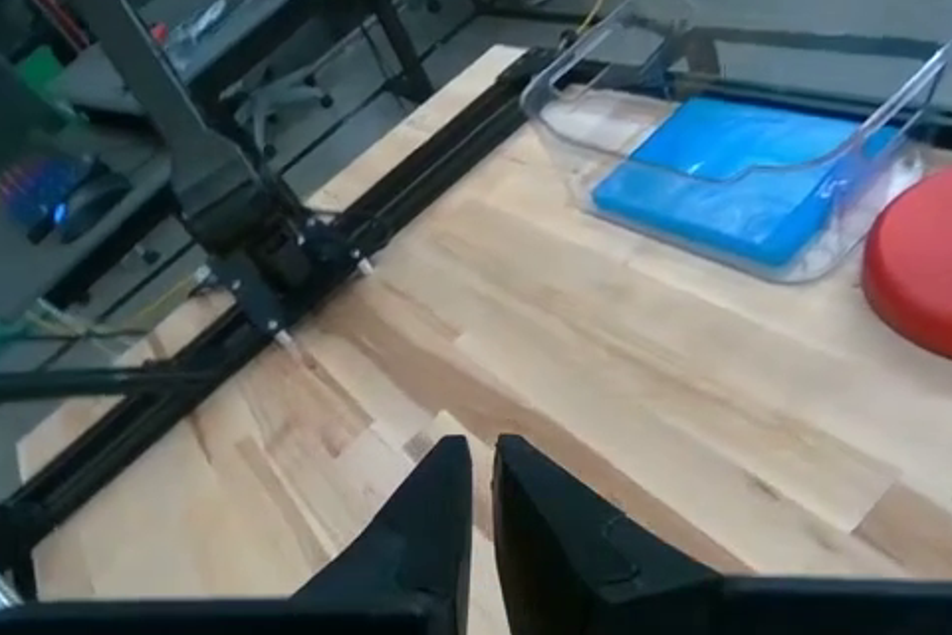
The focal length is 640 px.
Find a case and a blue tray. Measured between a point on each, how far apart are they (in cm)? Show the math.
Case: pixel (695, 151), depth ≈ 52.2 cm
Blue tray: pixel (756, 217), depth ≈ 44.9 cm
Difference in the image plane ≈ 6.9 cm
Depth difference = 52.2 - 44.9 = 7.3 cm
Distance = sqrt(difference in the image plane^2 + depth difference^2) = sqrt(6.9^2 + 7.3^2) = 10.0 cm
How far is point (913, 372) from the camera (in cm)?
35.5
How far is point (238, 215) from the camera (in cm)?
54.5
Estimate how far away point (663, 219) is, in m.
0.494
